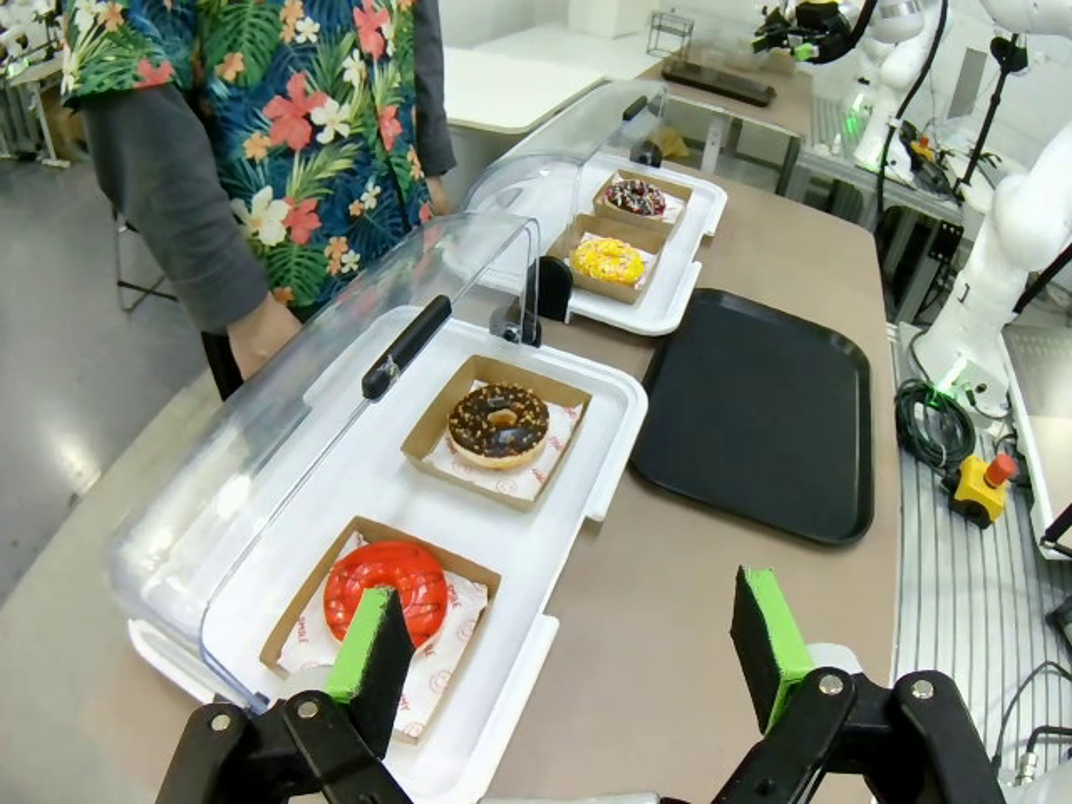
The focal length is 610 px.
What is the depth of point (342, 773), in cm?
7.9
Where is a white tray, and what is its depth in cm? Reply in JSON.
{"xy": [365, 478], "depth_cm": 53.0}
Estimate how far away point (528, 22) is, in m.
2.001
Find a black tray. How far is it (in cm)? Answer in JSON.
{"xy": [757, 426], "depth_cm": 61.9}
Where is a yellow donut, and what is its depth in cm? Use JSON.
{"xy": [600, 258], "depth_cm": 74.3}
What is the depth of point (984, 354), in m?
0.850
